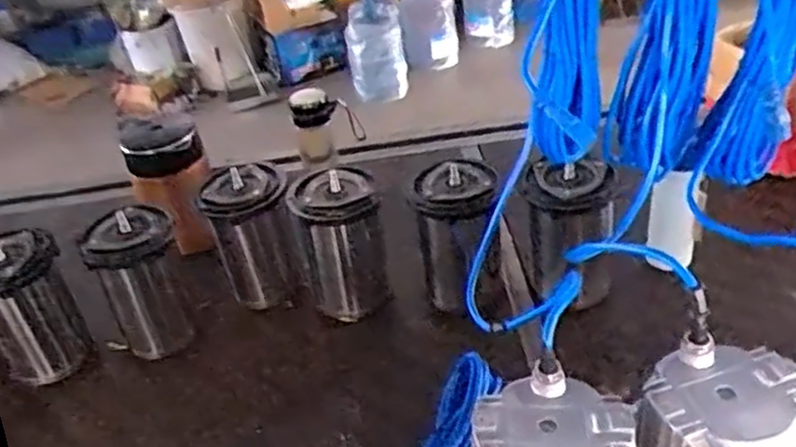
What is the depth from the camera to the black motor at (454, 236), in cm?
108.9
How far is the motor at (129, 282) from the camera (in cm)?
108.4
